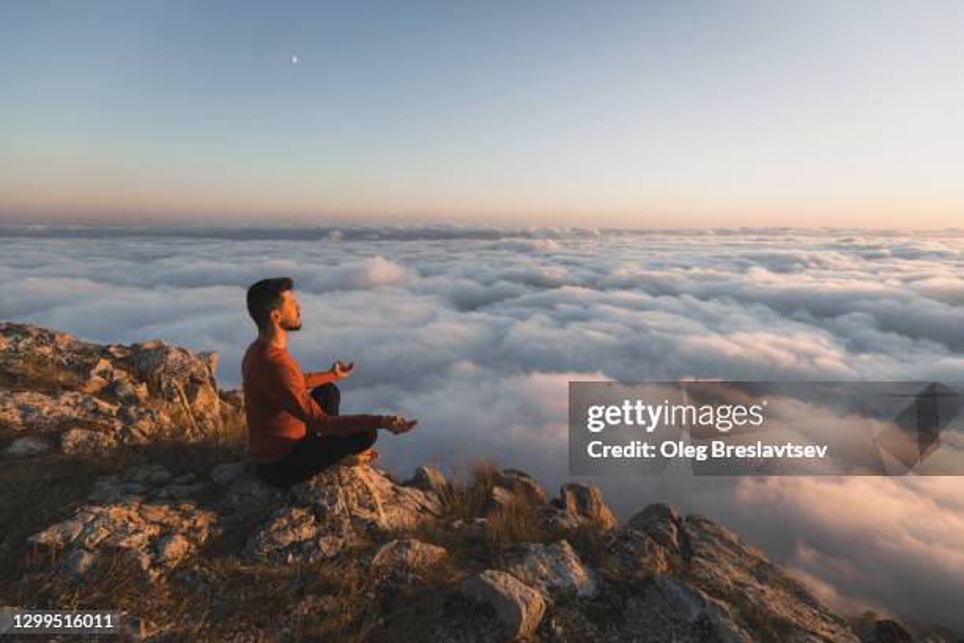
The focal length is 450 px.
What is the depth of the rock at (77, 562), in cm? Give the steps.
Edge pixels: (62, 561), (96, 561)
Real size ≈ 26.8 cm
Apparent size = 96 − 62 = 34 px
Depth = focal length × real size ÷ apparent size = 450 × 26.8 ÷ 34 = 354.7 cm
